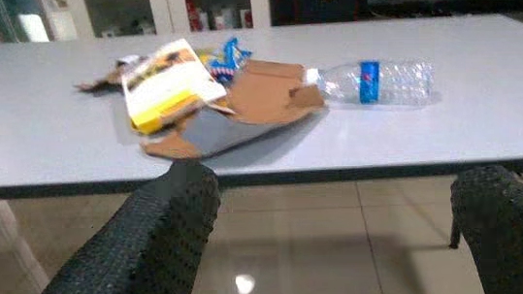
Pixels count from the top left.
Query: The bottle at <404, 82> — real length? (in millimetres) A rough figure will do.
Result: ~139 millimetres
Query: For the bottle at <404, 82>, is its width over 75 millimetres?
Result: nope
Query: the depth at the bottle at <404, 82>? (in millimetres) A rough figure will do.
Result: ~462 millimetres
